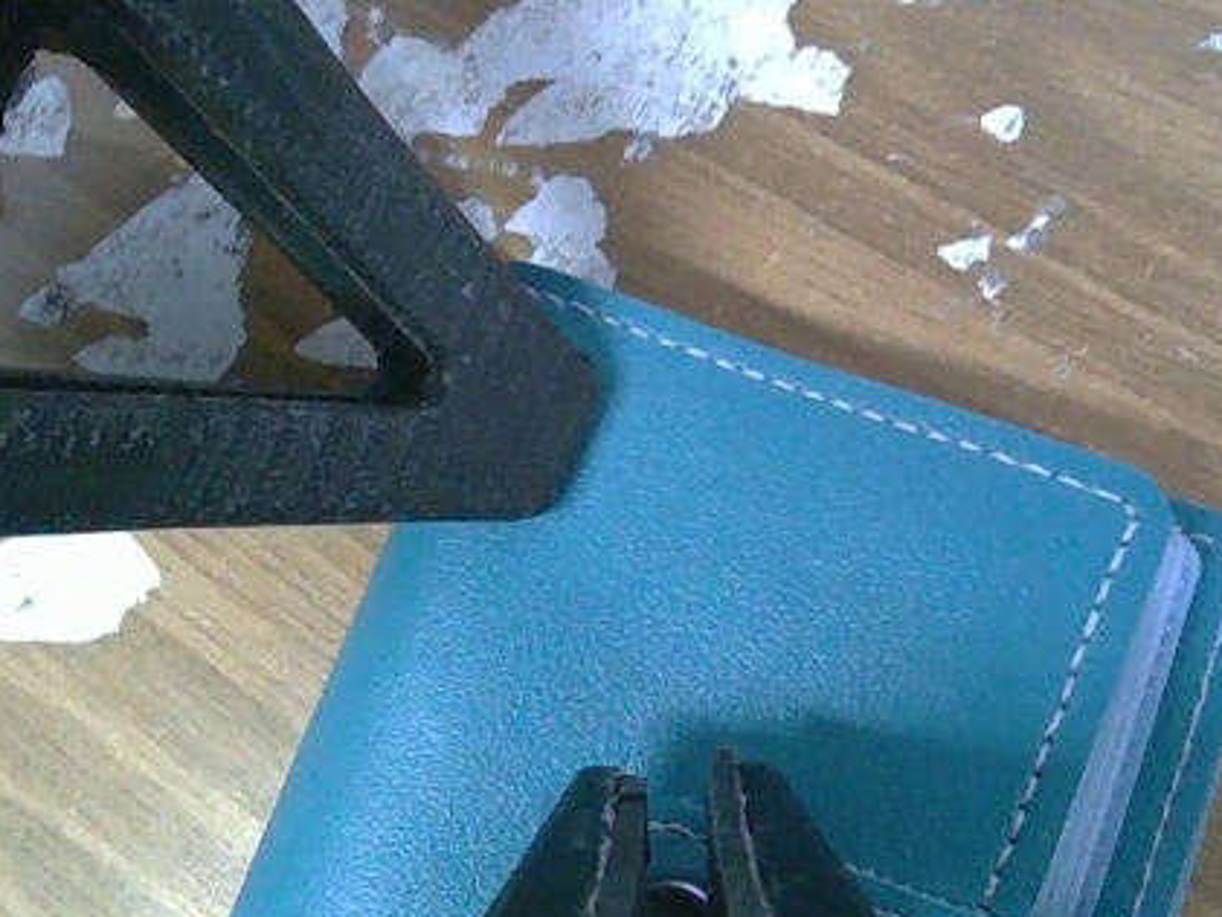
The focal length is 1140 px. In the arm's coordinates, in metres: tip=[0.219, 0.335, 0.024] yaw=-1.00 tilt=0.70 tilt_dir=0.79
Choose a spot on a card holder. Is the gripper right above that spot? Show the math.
Card holder: pixel (759, 587)
Where the gripper would land: (680, 836)
Offset right in the picture: about 0.007 m
Offset up in the picture: about 0.020 m
Picture right, in the arm's axes = (cos(yaw), sin(yaw)) = (cos(-1.00), sin(-1.00)) = (0.540, -0.841)
Picture up, in the arm's axes = (-sin(yaw), cos(yaw)) = (0.841, 0.540)
Move = offset right * picture right + offset up * picture up = 0.007 * (0.540, -0.841) + 0.020 * (0.841, 0.540) = (0.021, 0.005) m
New position = tip + move = (0.219, 0.335) + (0.021, 0.005) = (0.240, 0.340) m
Distance to move = sqrt(0.021^2 + 0.005^2) = 0.022 m
Lined up (within 0.02 m)? 0.022 >= 0.02, so no
